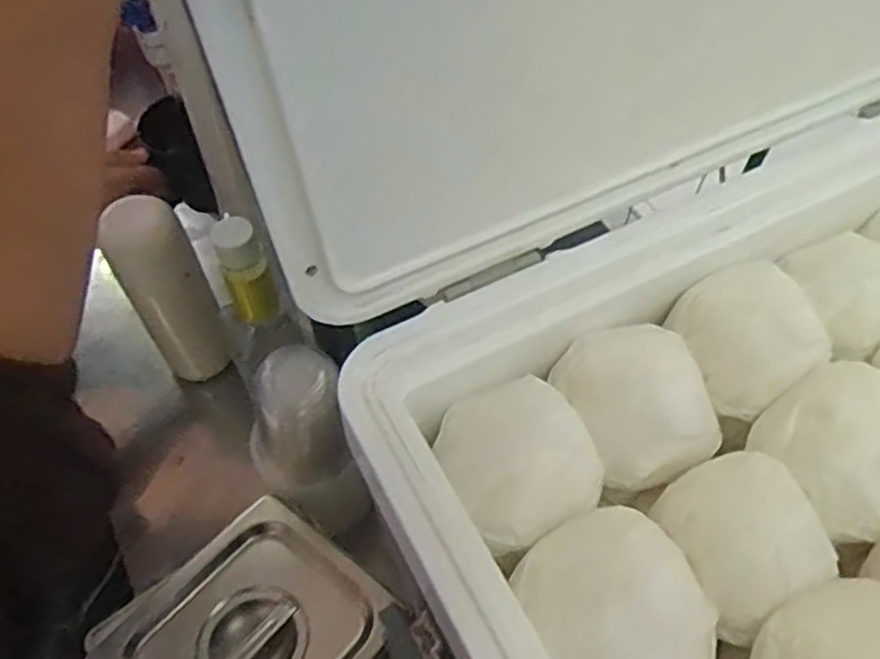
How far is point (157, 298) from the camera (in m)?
0.627
